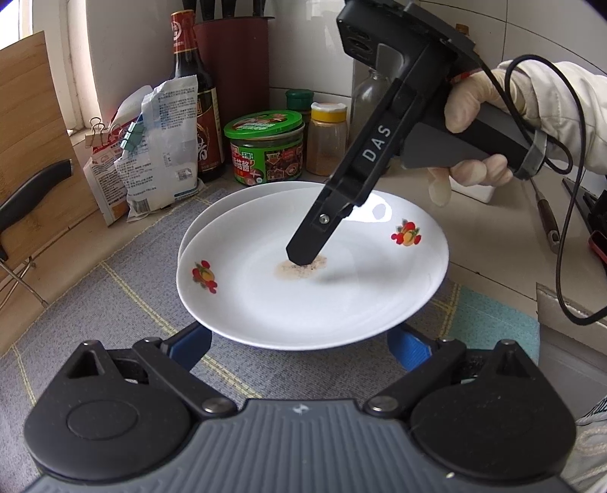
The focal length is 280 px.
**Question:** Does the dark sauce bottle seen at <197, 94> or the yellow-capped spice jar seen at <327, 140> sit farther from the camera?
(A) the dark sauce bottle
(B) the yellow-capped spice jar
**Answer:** (B) the yellow-capped spice jar

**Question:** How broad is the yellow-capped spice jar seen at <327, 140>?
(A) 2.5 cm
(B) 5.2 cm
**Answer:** (B) 5.2 cm

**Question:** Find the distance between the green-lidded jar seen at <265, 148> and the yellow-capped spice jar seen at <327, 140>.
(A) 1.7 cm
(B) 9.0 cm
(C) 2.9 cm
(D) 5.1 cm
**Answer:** (B) 9.0 cm

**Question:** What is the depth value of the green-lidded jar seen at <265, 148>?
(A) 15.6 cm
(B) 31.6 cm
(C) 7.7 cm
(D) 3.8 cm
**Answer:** (B) 31.6 cm

